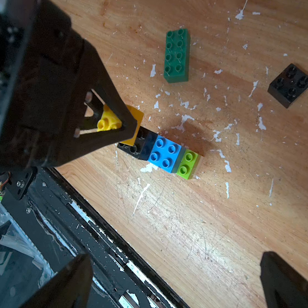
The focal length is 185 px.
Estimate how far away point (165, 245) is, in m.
0.260
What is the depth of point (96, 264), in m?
0.300
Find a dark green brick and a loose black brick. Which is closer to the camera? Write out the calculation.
Dark green brick: pixel (176, 55), depth ≈ 25.6 cm
Loose black brick: pixel (290, 84), depth ≈ 20.9 cm
Comparison: 20.9 < 25.6
Closer to the camera: loose black brick
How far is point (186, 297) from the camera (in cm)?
24.5
